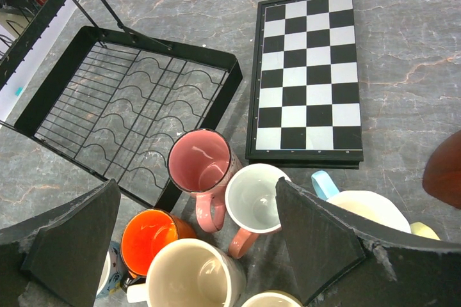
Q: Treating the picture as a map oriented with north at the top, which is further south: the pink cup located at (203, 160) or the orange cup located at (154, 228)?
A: the orange cup
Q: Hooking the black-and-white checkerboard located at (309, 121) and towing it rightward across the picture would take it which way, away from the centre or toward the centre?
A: away from the centre
